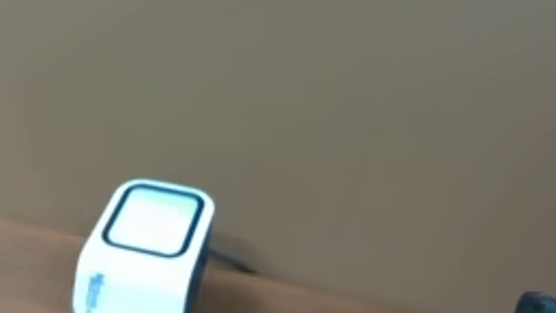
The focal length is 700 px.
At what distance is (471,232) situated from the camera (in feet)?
2.104

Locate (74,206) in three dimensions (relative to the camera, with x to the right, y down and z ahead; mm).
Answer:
(-207, 52, 696)

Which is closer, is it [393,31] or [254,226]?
[393,31]

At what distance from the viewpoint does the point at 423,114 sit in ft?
2.027

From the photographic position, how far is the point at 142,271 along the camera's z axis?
1.743 feet

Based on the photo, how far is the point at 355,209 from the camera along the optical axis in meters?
0.651

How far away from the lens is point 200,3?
61.7 centimetres

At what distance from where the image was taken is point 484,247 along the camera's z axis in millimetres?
644

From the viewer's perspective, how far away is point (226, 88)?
0.637 m

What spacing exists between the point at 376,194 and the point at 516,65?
159mm

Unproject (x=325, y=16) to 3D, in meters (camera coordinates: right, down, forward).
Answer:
(0.040, -0.122, 0.605)

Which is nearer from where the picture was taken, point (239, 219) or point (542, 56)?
point (542, 56)

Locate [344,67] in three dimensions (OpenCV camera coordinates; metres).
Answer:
(0.056, -0.078, 0.616)

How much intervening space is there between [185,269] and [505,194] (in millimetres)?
280

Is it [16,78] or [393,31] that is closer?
[393,31]

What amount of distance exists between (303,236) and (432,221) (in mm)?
114

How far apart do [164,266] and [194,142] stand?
155mm

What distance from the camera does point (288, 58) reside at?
0.621 m

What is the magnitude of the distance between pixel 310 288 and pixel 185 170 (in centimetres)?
15.7

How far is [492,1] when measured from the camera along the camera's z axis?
58.3 cm

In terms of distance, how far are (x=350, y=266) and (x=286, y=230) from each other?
66mm
